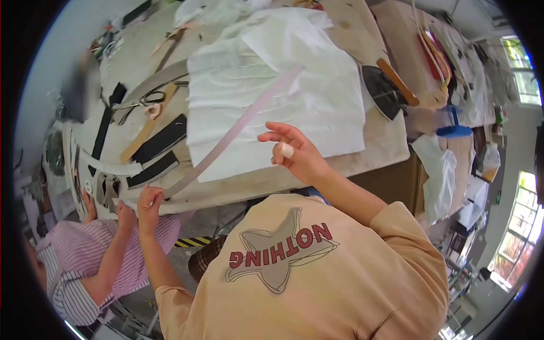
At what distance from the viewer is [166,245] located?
71.2cm

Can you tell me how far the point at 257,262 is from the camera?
223 millimetres

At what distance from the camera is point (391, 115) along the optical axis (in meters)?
0.496

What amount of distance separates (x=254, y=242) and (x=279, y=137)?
7.51 inches

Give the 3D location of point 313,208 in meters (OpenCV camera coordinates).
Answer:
(0.054, 0.074, 0.288)

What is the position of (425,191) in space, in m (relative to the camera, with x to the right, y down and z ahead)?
(0.722, 0.132, 0.656)

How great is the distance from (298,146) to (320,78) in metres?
0.255

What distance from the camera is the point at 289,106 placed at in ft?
1.531

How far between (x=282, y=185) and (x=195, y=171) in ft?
0.865

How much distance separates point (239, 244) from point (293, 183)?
296 millimetres

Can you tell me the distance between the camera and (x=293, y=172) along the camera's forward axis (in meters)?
0.357

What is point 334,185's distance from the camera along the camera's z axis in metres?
0.306

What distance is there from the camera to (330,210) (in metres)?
0.285

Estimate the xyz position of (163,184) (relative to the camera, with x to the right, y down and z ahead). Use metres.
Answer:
(-0.390, 0.066, 0.484)

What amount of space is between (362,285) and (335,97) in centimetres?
46.5

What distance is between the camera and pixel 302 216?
265 mm

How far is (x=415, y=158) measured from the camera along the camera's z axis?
0.631 metres

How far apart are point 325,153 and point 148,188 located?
49.8cm
